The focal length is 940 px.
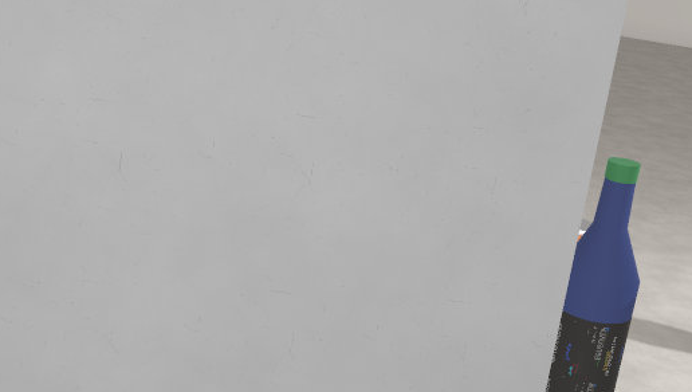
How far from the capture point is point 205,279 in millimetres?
387

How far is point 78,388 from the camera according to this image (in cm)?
39.4

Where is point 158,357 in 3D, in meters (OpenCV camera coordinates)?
(-0.080, 0.069, 0.395)

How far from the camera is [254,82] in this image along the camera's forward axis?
0.364m

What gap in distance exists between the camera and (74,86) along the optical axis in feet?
1.157

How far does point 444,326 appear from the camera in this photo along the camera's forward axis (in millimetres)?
412

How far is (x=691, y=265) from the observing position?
5.154 feet

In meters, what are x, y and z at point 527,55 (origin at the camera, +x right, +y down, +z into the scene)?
(0.072, -0.056, 0.378)

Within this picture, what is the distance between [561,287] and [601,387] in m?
0.577

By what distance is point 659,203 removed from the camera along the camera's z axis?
1.893m

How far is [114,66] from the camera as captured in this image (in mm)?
353

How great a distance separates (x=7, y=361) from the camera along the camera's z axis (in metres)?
0.385

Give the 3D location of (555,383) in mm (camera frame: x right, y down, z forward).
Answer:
(208, 187, 958)
